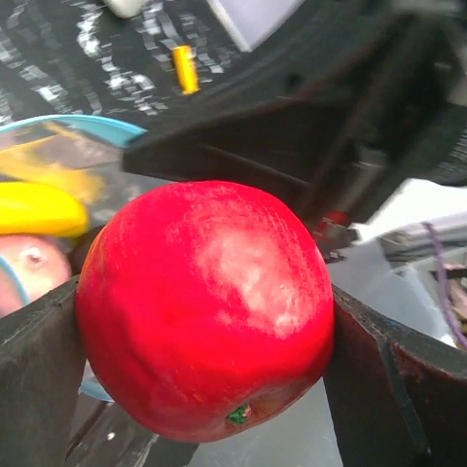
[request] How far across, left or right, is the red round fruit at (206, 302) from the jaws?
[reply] 0.2 cm to the right.
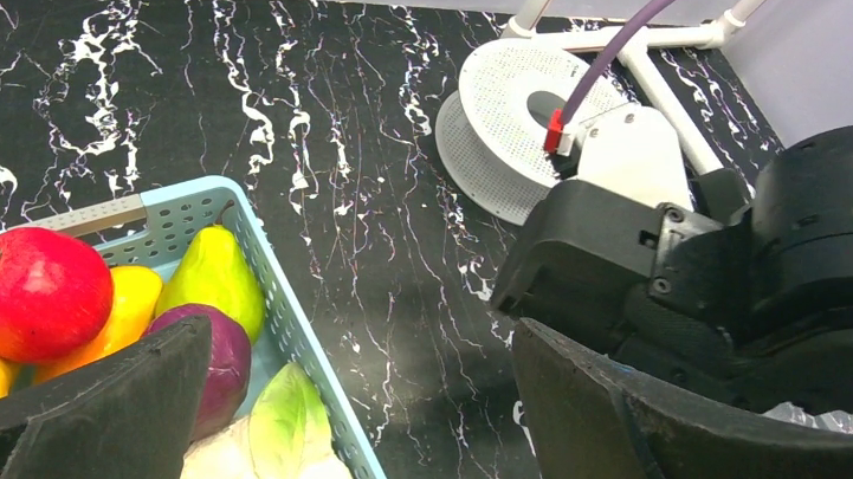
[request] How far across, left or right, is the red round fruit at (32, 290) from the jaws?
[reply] 17.3 cm to the left.
